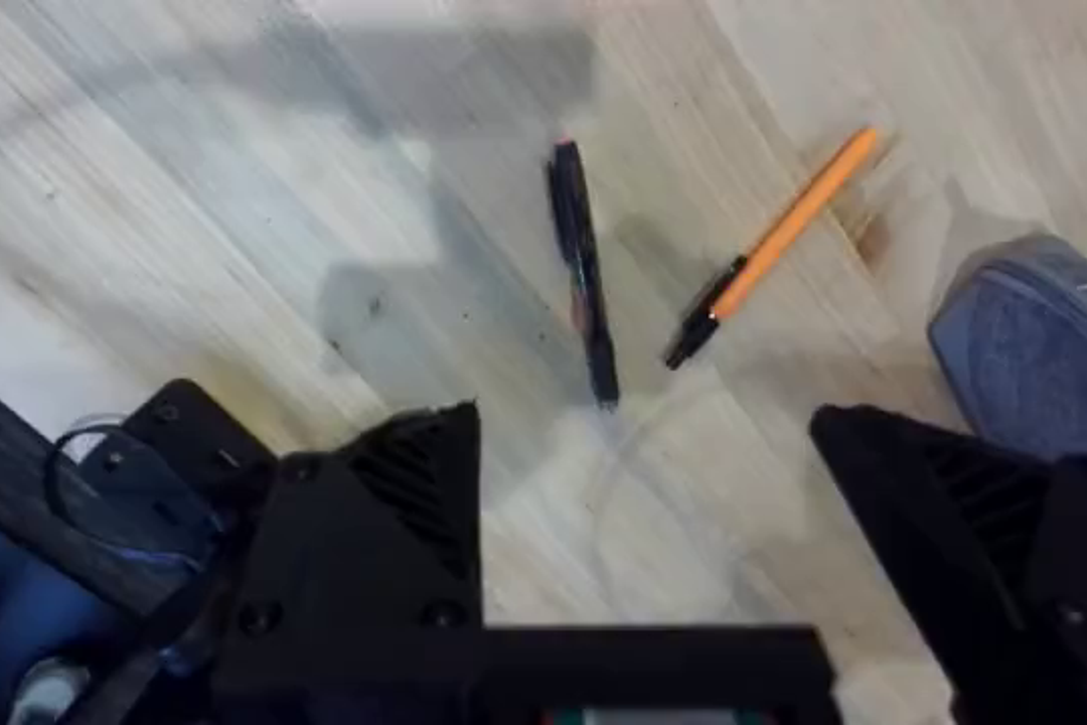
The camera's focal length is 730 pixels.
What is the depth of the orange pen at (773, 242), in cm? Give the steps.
True span ≈ 14.2 cm
Endpoints: (666, 356), (877, 134)
Span in the image = sqrt((877 - 666)^2 + (356 - 134)^2) = 306 px
Depth = focal length * true span / span in the image = 730 * 14.2 / 306 = 33.9 cm
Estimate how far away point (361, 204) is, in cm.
33.2
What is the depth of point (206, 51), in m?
0.305
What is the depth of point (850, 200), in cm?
36.0
